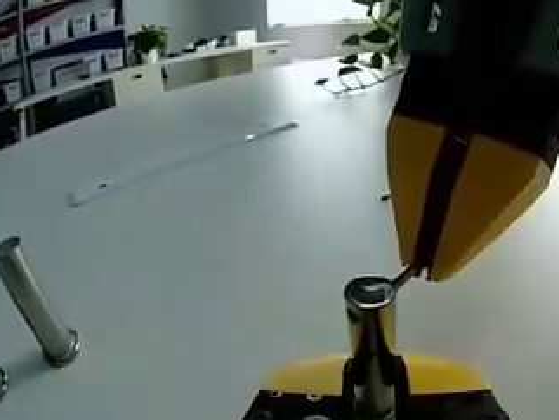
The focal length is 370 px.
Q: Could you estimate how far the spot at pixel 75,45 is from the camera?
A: 162 inches
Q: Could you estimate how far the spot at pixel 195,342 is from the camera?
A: 7 inches
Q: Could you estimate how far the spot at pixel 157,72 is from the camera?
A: 104 inches
